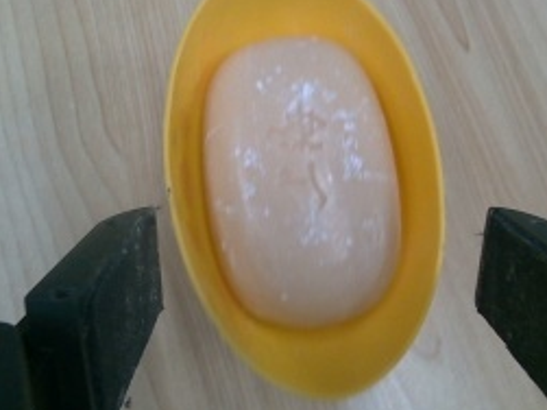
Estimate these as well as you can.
Input: Where in the image do you see the oval yellow plastic soap dish, and how far from the camera (in metres)?
Output: x=308, y=358, 0.131 meters
Input: Depth reading at the spot at x=160, y=7 (metres)? Just the number.
Output: 0.205
